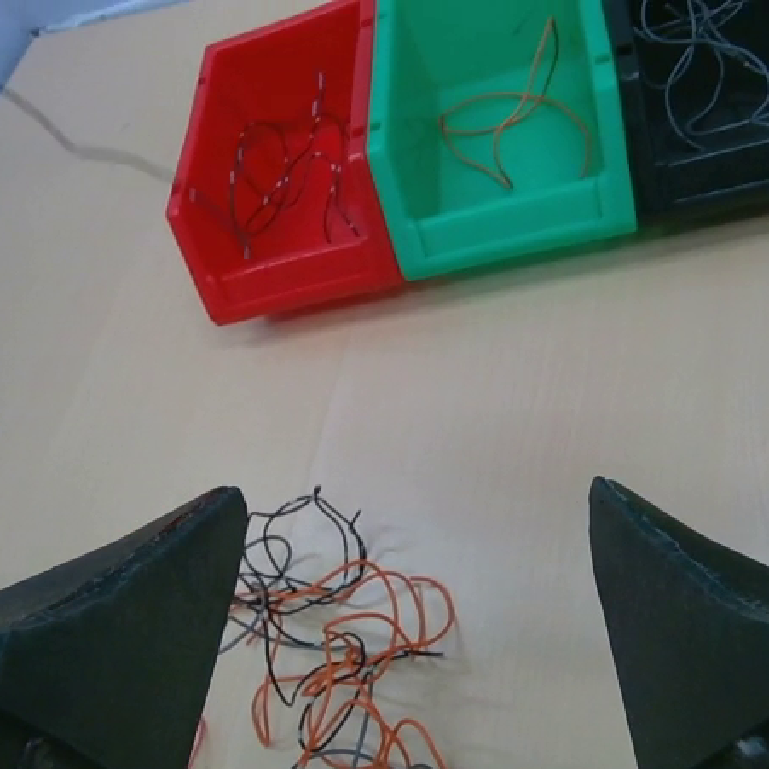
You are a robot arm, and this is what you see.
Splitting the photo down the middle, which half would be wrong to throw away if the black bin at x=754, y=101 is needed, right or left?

right

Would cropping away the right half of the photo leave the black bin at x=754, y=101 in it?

no

